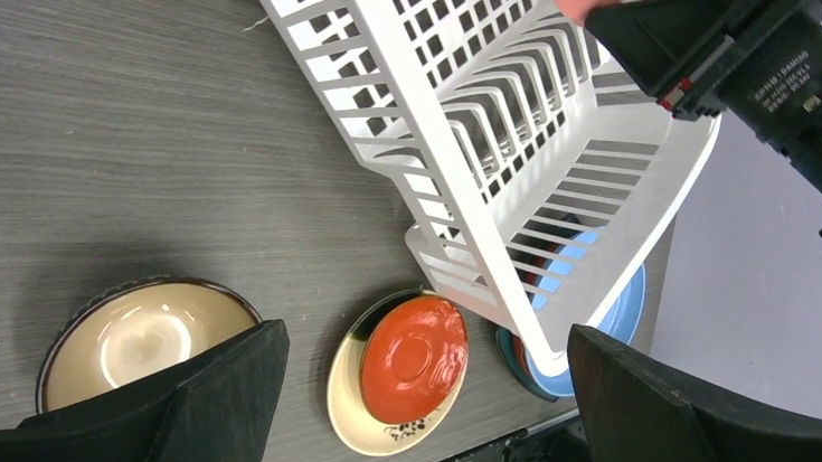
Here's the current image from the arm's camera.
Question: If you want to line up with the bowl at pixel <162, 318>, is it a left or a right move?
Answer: left

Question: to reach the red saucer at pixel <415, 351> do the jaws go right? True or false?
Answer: false

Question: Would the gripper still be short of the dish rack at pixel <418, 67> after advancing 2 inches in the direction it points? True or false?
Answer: true

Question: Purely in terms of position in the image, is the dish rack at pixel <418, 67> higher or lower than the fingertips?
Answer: higher

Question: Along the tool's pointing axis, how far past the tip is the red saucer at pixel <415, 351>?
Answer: about 5.4 inches

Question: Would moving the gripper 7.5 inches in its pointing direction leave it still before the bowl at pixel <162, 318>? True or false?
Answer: false

